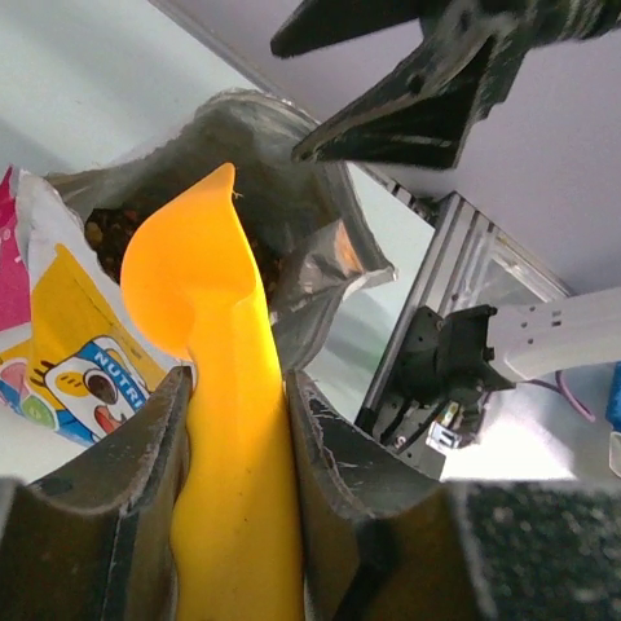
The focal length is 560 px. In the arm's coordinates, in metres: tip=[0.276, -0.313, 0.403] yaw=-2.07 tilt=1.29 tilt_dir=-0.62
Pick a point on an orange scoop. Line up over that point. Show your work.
Orange scoop: at (193, 290)
Spot straight below the gripper: (243, 377)
Error right in the picture ≈ -0.014 m
Error up in the picture ≈ 0.024 m
Picture right, in the arm's axes = (cos(yaw), sin(yaw)) = (cos(-2.07), sin(-2.07)) = (-0.479, -0.878)
Picture up, in the arm's axes = (-sin(yaw), cos(yaw)) = (0.878, -0.479)
Move = error right × picture right + error up × picture up = -0.014 × (-0.479, -0.878) + 0.024 × (0.878, -0.479) = (0.028, 0.001) m
Goal = tip + move = (0.276, -0.313) + (0.028, 0.001) = (0.304, -0.312) m
Length of the move = √(0.028² + 0.001²) = 0.028 m
Lined up before moving (within 0.02 m)? 0.028 ≥ 0.02, so no
